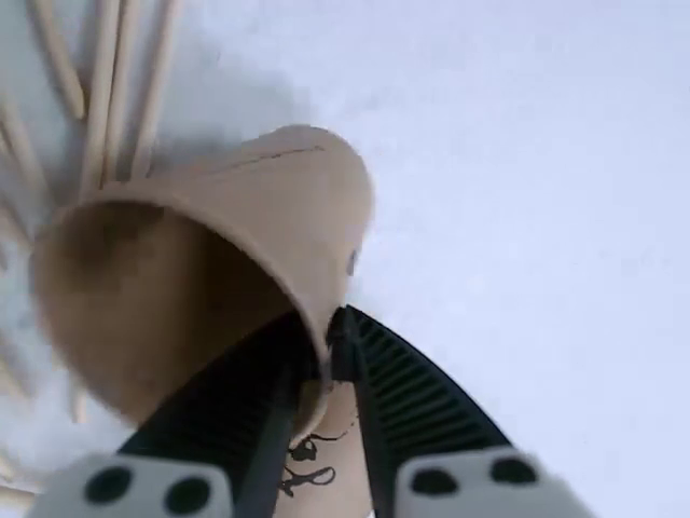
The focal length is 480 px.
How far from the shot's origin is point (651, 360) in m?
0.323

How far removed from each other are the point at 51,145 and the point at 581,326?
10.88 inches

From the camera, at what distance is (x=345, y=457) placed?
0.152 m

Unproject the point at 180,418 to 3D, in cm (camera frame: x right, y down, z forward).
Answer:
(-3.3, 3.0, 9.3)

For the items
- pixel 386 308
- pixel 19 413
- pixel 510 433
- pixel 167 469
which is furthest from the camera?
pixel 510 433

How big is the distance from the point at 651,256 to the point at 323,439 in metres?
0.262

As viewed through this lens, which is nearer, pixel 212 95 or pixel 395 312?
pixel 212 95

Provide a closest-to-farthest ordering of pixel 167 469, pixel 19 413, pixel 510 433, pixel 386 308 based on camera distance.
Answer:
pixel 167 469, pixel 19 413, pixel 386 308, pixel 510 433

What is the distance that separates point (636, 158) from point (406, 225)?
168mm

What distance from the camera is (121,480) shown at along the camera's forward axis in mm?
74

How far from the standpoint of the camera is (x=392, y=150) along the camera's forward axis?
214 mm

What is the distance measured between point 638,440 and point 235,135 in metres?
0.323

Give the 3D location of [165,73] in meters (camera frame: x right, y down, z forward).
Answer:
(-0.065, -0.064, 0.168)

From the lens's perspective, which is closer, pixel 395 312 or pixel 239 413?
pixel 239 413

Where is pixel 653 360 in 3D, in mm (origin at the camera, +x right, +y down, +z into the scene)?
(198, 67, 325)

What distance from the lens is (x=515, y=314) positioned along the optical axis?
262 millimetres

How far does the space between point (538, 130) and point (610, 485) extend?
236 mm

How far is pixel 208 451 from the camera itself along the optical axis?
0.281 feet

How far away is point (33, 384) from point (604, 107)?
0.984 feet

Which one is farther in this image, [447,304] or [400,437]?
[447,304]

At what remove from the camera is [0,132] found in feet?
0.488

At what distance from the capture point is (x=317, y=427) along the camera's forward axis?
151mm

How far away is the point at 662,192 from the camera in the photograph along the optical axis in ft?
1.015
